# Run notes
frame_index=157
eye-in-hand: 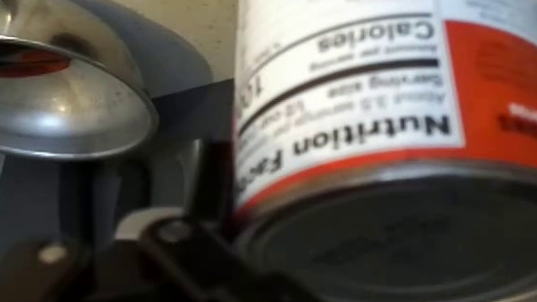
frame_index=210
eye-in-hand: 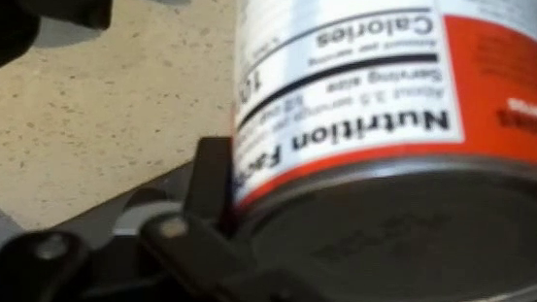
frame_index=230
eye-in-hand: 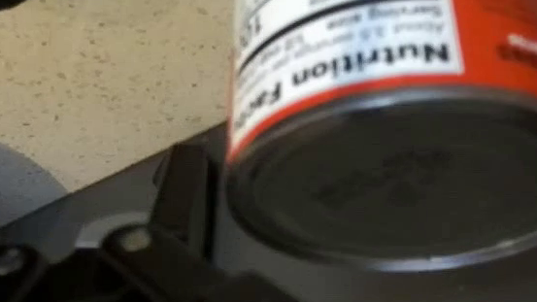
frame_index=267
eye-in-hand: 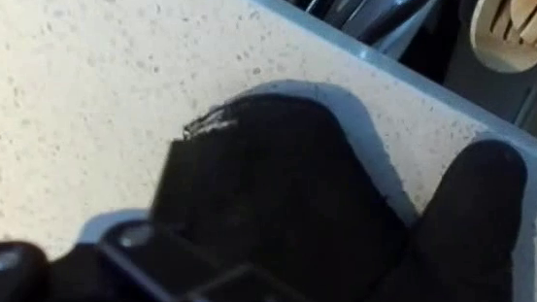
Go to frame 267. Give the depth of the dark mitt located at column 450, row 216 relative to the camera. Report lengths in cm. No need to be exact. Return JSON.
{"result_cm": 37}
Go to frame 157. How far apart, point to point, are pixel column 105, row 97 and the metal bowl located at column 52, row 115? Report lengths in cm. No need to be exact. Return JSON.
{"result_cm": 5}
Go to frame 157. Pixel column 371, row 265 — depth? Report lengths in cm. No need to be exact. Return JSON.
{"result_cm": 15}
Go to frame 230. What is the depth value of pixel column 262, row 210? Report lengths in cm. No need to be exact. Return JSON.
{"result_cm": 14}
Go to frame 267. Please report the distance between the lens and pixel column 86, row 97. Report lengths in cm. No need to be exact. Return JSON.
{"result_cm": 35}
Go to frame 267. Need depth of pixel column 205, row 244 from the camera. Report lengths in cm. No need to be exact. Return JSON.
{"result_cm": 34}
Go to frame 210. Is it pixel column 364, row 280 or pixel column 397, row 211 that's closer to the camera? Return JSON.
{"result": "pixel column 397, row 211"}
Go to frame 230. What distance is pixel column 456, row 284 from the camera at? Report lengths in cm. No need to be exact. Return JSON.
{"result_cm": 21}
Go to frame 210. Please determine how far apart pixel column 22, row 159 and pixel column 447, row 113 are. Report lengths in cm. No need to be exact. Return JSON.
{"result_cm": 26}
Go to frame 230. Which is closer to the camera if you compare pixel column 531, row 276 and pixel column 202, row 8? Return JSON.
{"result": "pixel column 531, row 276"}
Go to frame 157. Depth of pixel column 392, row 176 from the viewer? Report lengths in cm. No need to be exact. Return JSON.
{"result_cm": 12}
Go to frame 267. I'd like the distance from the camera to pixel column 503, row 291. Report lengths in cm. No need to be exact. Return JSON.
{"result_cm": 39}
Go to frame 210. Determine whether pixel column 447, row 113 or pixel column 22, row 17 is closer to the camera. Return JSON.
{"result": "pixel column 447, row 113"}
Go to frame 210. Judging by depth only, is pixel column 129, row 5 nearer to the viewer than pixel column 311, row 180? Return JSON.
{"result": false}
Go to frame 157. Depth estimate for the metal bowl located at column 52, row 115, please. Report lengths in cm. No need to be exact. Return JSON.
{"result_cm": 59}
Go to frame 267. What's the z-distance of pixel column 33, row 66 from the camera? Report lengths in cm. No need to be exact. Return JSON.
{"result_cm": 34}
